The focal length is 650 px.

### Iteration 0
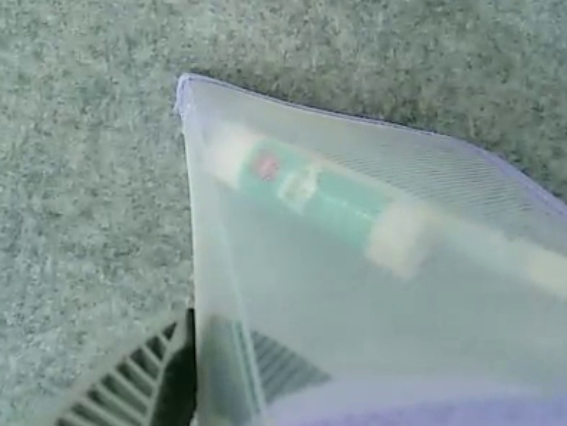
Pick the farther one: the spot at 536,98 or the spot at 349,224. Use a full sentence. Of the spot at 536,98 and the spot at 349,224, the one sitting further away is the spot at 536,98.
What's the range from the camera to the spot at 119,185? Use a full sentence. The spot at 119,185 sits 261 millimetres from the camera.

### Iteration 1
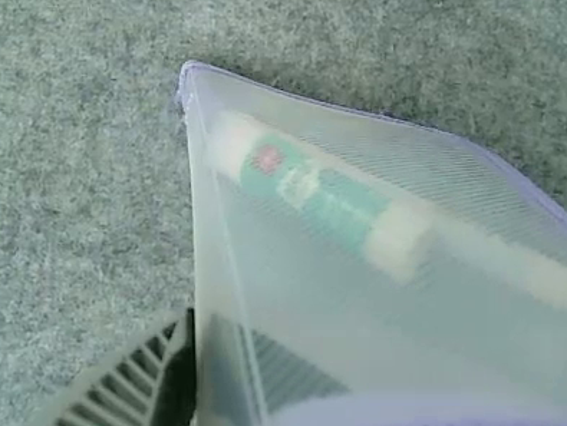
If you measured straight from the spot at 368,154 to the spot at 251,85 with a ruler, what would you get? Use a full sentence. The Euclidean distance from the spot at 368,154 to the spot at 251,85 measures 59 millimetres.
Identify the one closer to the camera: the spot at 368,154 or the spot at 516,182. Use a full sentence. Looking at the spot at 368,154 and the spot at 516,182, the camera sits closer to the spot at 368,154.
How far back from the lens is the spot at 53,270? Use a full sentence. Looking through the camera, the spot at 53,270 is about 256 millimetres away.
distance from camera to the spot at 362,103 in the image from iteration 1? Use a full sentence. The estimated depth of the spot at 362,103 in the image from iteration 1 from the camera is 276 millimetres.
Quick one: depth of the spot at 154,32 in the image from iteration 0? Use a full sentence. The distance between the camera and the spot at 154,32 in the image from iteration 0 comes out to 265 millimetres.
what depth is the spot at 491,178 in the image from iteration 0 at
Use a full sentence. Measured from the camera, the spot at 491,178 in the image from iteration 0 is 264 millimetres away.
